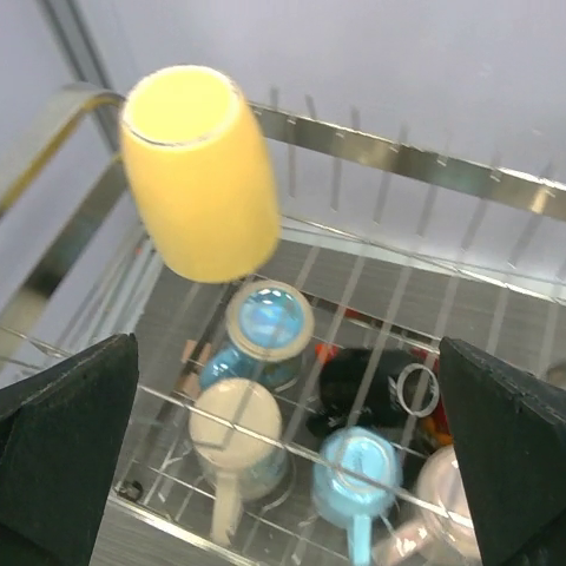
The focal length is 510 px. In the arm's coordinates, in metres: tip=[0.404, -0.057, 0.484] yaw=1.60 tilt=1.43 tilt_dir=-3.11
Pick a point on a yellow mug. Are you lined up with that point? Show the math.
Yellow mug: pixel (197, 162)
Where the gripper would land if lowered straight down: (296, 530)
Error right in the picture ≈ -0.044 m
Error up in the picture ≈ 0.110 m
Picture right, in the arm's axes = (cos(yaw), sin(yaw)) = (cos(1.60), sin(1.60)) = (-0.029, 1.000)
Picture up, in the arm's axes = (-sin(yaw), cos(yaw)) = (-1.000, -0.029)
Move = error right × picture right + error up × picture up = -0.044 × (-0.029, 1.000) + 0.110 × (-1.000, -0.029) = (-0.109, -0.047) m
Goal = tip + move = (0.404, -0.057) + (-0.109, -0.047) = (0.295, -0.104) m
Length of the move = √((-0.109)² + (-0.047)²) = 0.119 m
Lined up (within 0.02 m)? 0.119 ≥ 0.02, so no
